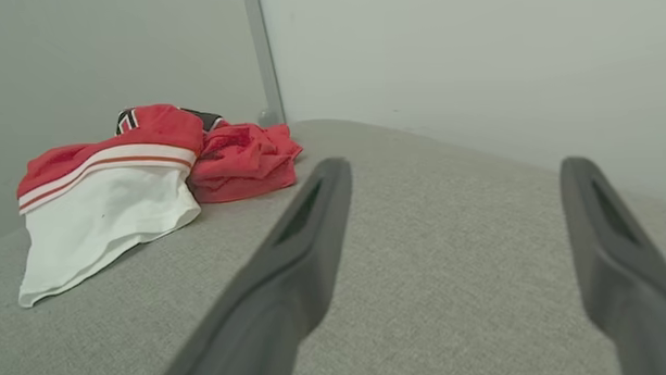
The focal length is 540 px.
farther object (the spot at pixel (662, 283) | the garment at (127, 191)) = The garment at (127, 191).
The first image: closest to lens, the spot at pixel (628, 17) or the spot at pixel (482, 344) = The spot at pixel (482, 344).
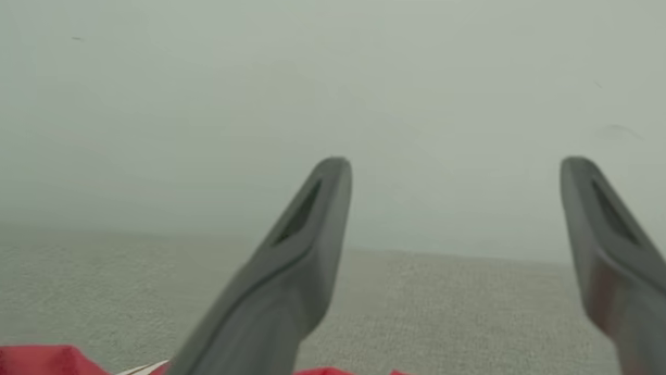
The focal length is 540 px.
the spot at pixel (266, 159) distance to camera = 70 centimeters.
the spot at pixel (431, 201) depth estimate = 65 centimeters.
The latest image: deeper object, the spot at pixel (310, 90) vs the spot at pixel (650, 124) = The spot at pixel (310, 90).
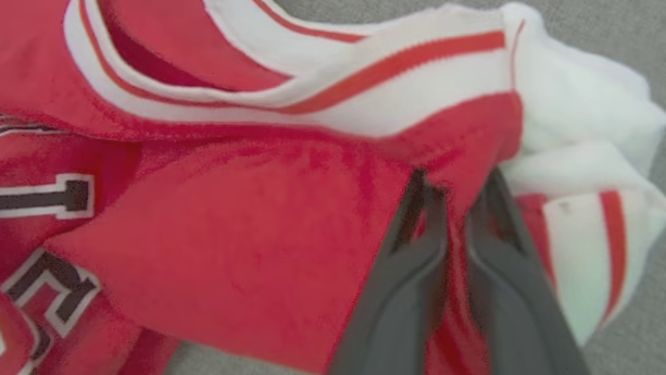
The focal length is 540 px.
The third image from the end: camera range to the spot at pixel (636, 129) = 56 centimeters.
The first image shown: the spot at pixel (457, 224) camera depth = 40 centimeters.
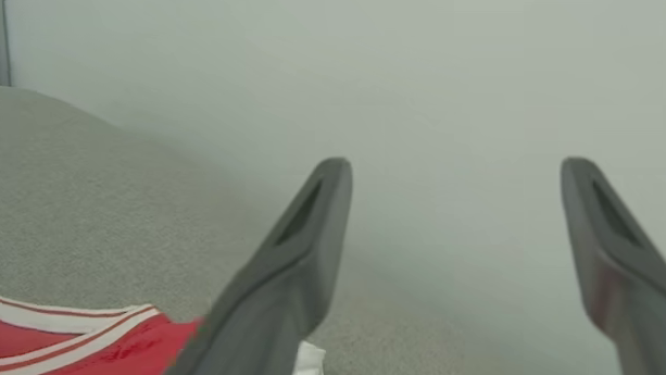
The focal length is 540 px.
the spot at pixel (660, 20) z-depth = 41 centimeters.
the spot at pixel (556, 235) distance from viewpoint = 53 centimeters.
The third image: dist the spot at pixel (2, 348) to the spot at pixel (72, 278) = 3 centimeters.
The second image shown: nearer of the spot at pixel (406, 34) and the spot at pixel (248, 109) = The spot at pixel (406, 34).
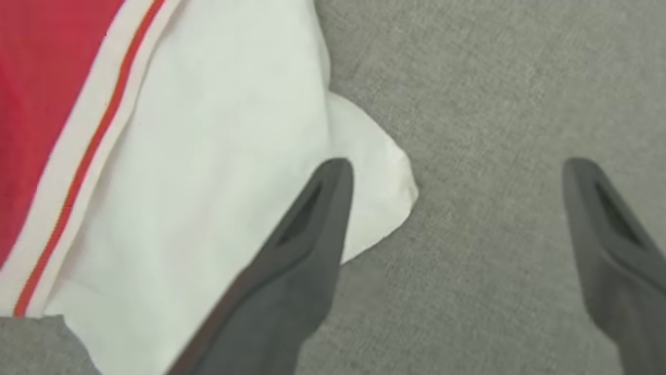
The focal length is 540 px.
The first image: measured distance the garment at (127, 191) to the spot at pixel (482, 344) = 33 centimeters.
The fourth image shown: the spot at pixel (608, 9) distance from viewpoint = 43 centimeters.
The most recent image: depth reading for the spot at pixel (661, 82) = 23 centimeters.
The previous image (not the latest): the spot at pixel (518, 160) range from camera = 53 centimeters.
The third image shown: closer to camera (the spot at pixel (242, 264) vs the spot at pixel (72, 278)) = The spot at pixel (242, 264).
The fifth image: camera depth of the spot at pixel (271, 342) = 8 centimeters.
